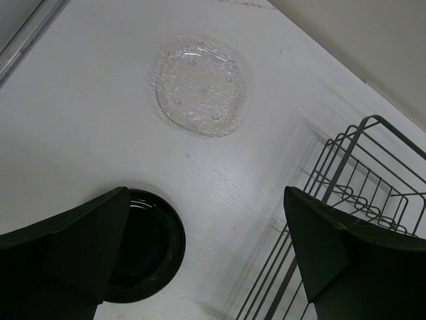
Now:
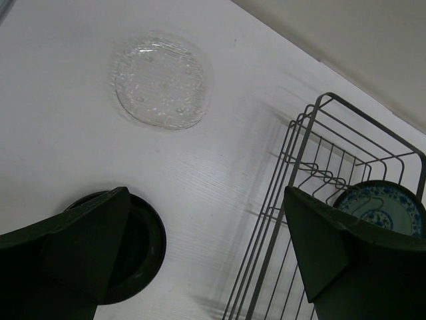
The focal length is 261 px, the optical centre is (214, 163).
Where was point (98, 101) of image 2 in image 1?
[137, 99]
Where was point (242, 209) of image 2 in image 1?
[265, 225]
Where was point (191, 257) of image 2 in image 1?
[207, 267]
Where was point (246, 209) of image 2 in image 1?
[269, 225]
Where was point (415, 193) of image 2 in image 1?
out of view
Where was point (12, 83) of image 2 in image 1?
[60, 74]
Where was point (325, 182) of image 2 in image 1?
[356, 208]
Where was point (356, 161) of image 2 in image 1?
[392, 191]
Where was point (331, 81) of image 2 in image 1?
[375, 104]
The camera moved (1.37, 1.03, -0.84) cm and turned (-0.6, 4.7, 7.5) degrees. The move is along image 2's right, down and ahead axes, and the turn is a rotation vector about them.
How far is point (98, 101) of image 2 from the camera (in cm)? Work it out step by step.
Same point in image 1: (137, 99)
Lens distortion: small
With the camera's turn undone = (137, 99) rotated by (0.6, -4.7, -7.5) degrees = (105, 107)
Disparity in x = 105 - 98 = 7 px, too small to triangulate
Depth by eye: about 36.8 cm
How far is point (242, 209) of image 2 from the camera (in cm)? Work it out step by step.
Same point in image 1: (265, 225)
Lens distortion: small
With the camera's turn undone = (265, 225) rotated by (0.6, -4.7, -7.5) degrees = (250, 216)
Disparity in x = 250 - 242 = 8 px, too small to triangulate
Depth by eye: about 43.7 cm
